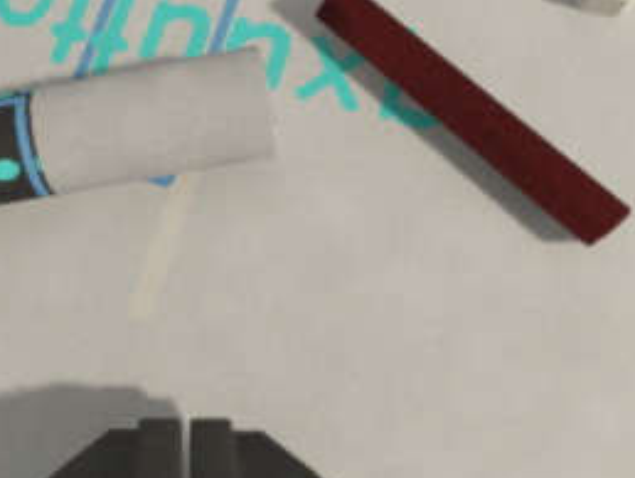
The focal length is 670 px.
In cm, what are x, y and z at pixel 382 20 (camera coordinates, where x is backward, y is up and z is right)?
(-11.6, 3.6, 0.9)

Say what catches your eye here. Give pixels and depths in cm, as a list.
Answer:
- battery (75, 136): 9.7 cm

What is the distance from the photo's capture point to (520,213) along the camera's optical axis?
11.9 cm

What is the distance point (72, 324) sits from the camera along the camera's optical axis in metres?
0.108

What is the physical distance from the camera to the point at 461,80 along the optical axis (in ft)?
0.377

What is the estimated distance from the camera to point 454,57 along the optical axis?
125mm

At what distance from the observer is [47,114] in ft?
0.318

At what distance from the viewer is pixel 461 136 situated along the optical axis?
0.116m

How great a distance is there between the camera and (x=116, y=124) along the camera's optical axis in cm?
9.8

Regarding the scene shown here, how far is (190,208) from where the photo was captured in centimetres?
11.4
